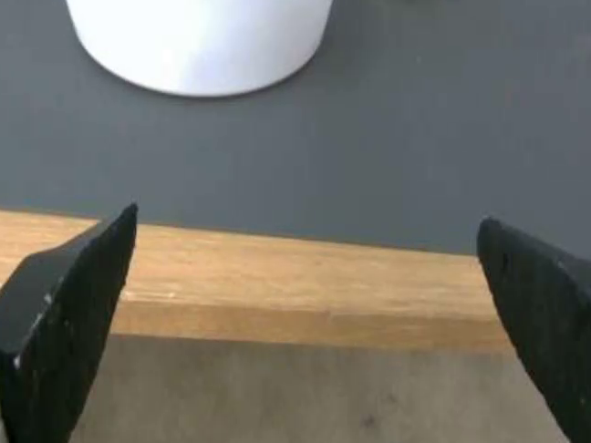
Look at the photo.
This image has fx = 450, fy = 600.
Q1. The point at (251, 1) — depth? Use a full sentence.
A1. Along the camera's viewing axis, the point at (251, 1) is 25.1 cm out.

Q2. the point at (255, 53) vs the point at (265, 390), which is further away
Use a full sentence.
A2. Ranking the point at (255, 53) and the point at (265, 390) by depth, the farther comes out as the point at (265, 390).

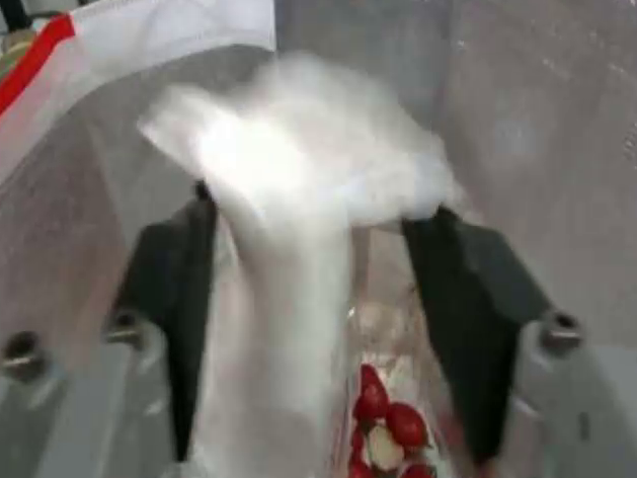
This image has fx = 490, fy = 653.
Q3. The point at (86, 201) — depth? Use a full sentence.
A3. Along the camera's viewing axis, the point at (86, 201) is 23.1 cm out.

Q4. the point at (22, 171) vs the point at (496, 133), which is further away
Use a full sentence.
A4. Ranking the point at (22, 171) and the point at (496, 133) by depth, the farther comes out as the point at (496, 133).

